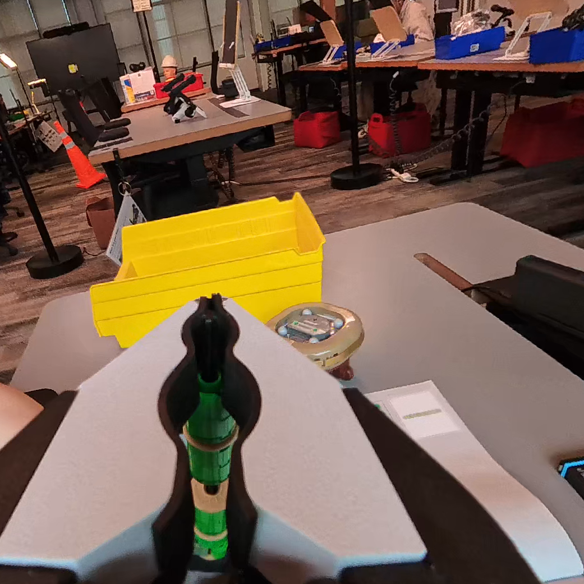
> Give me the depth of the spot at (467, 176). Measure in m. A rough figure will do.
3.31m
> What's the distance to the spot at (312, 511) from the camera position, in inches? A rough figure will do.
3in
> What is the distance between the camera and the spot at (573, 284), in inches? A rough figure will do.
19in
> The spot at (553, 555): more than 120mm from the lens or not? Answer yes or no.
yes
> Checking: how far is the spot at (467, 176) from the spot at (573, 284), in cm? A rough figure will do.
302cm
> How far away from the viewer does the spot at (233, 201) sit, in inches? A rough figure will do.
141in
